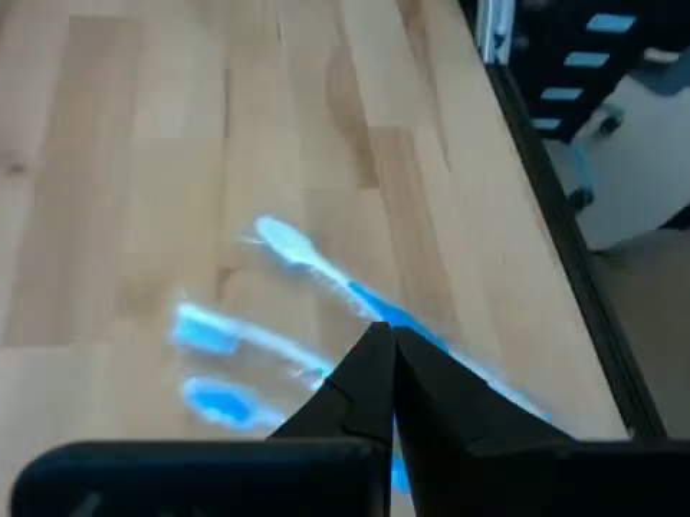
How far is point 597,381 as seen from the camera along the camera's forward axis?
0.23m

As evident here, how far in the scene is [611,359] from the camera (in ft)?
0.76

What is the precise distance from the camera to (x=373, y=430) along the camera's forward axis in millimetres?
60

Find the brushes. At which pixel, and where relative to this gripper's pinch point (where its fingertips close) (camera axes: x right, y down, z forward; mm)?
(269, 341), offset (-45, 17, 99)

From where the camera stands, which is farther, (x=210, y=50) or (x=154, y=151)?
(x=210, y=50)

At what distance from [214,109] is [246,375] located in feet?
0.52

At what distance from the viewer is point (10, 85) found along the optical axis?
0.26 metres

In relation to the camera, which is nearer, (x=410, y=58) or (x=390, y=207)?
(x=390, y=207)

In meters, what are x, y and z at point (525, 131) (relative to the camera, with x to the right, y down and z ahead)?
(0.120, -0.084, 0.307)

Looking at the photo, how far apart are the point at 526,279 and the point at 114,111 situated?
0.804 ft

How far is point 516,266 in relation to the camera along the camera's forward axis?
0.829 ft

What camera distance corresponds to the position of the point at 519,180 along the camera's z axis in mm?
285

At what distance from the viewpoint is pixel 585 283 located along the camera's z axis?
254 millimetres

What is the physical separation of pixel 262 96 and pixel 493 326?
0.19 m

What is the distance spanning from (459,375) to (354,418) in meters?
0.02

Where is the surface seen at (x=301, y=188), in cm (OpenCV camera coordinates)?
(-2.4, -3.8, 25.4)

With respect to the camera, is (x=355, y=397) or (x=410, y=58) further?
(x=410, y=58)

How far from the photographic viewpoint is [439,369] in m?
0.08
